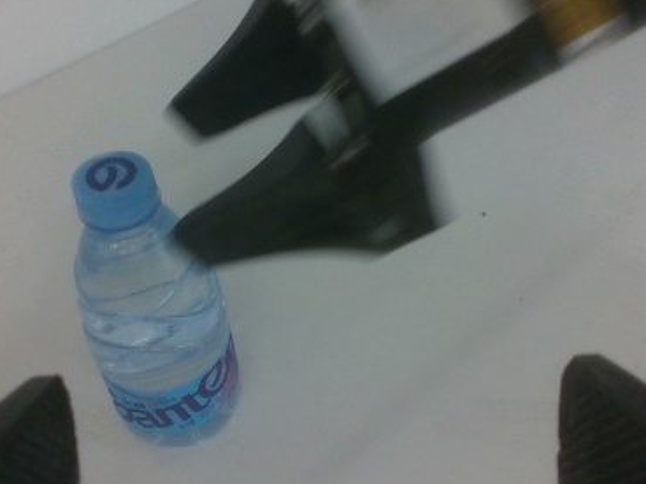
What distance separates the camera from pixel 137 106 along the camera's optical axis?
1.924 feet

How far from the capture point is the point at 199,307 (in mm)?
329

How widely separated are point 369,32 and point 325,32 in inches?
0.87

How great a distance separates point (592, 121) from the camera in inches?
21.09

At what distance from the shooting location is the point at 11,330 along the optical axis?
454 millimetres

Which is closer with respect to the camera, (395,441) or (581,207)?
(395,441)

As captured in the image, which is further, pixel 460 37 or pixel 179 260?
pixel 179 260

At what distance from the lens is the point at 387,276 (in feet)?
1.51

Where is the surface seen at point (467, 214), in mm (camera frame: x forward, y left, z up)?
(487, -88, 17)

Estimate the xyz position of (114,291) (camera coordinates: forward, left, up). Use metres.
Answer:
(0.305, 0.080, -0.019)

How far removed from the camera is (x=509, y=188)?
49.9 centimetres

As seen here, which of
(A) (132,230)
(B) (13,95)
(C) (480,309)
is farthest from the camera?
(B) (13,95)

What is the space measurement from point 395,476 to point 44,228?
0.28 meters

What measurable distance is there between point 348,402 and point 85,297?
0.15 metres

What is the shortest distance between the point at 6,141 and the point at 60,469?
0.52 metres

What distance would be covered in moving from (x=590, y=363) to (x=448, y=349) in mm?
315

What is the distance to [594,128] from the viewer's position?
532 mm

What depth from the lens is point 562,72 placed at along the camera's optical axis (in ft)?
1.88

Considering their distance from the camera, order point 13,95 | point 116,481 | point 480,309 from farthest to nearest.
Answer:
point 13,95, point 480,309, point 116,481

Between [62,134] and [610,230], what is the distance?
37.8 centimetres

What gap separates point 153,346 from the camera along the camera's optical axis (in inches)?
12.69

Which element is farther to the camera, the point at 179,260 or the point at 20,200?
the point at 20,200

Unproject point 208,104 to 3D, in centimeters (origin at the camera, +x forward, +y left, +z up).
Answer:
(31.1, 4.5, 5.4)
